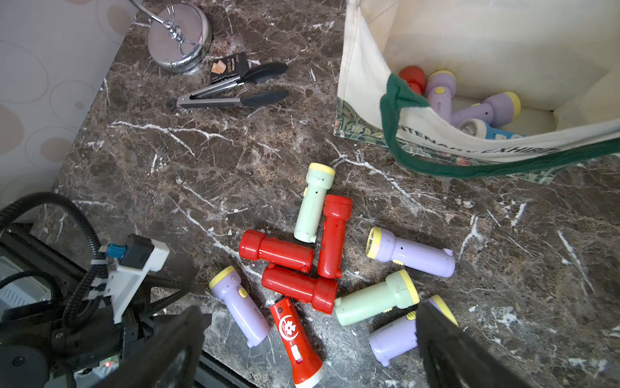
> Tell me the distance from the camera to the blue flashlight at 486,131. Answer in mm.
301 mm
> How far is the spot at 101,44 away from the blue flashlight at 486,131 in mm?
822 mm
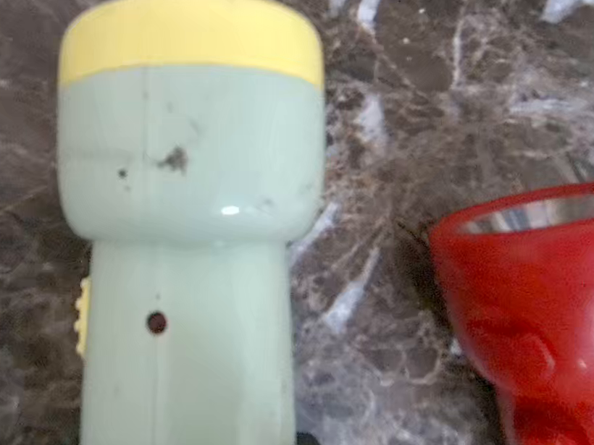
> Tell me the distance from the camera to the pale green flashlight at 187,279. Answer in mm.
71 mm
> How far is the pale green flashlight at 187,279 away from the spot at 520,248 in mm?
68 mm
